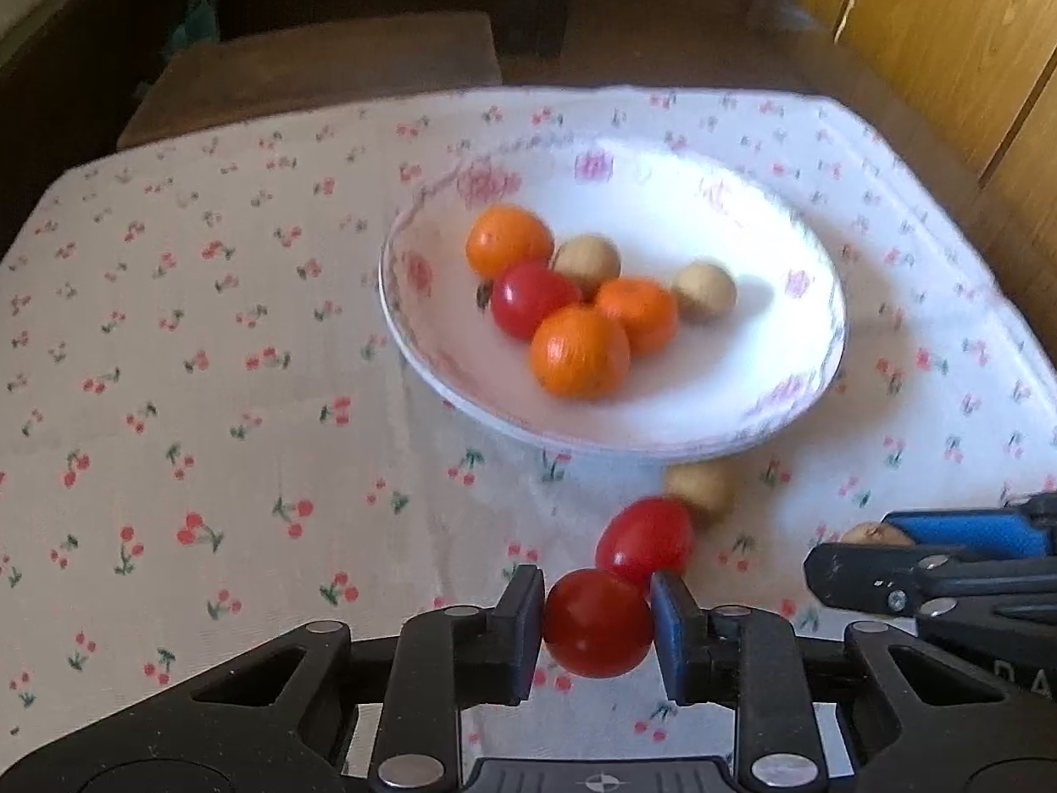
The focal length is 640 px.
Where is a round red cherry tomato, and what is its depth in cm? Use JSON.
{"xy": [594, 636], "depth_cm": 13.8}
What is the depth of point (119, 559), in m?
0.176
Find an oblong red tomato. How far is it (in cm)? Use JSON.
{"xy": [647, 542], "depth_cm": 19.2}
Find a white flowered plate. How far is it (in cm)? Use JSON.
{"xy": [768, 425], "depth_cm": 20.6}
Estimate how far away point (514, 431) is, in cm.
19.3
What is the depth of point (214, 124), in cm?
32.6
